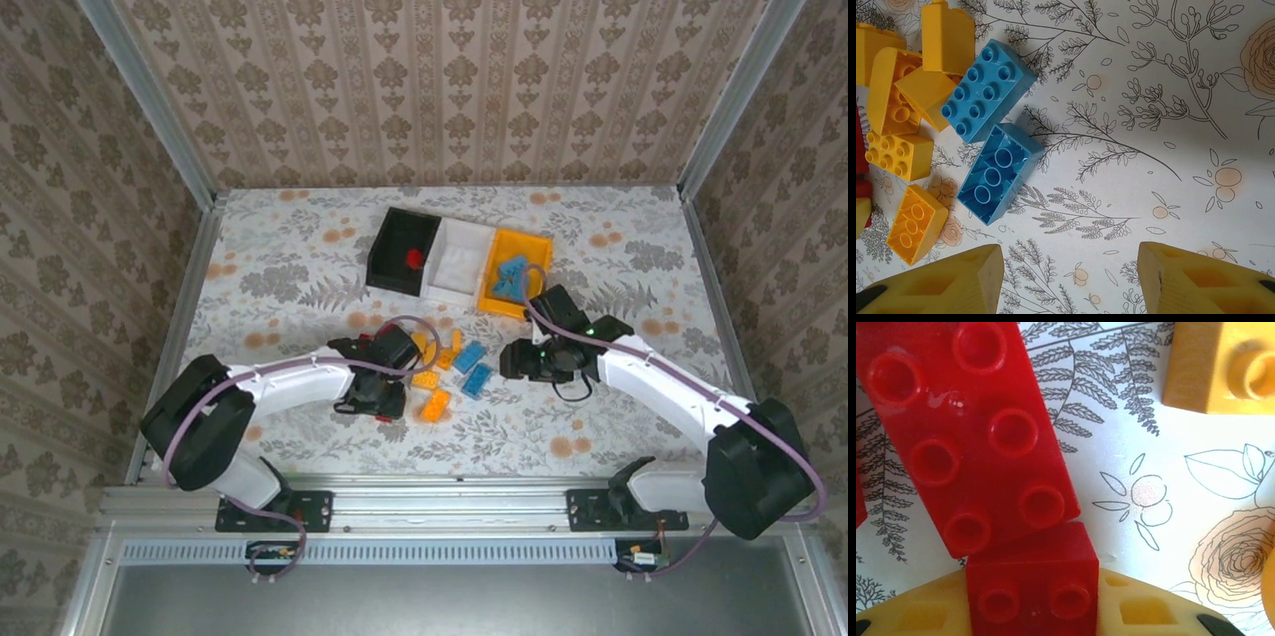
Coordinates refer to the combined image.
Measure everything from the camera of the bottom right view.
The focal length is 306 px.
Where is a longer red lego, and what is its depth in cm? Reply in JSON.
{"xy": [954, 417], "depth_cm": 5.9}
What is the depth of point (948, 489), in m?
0.063
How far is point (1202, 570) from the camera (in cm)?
9.8
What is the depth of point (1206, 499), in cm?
9.0
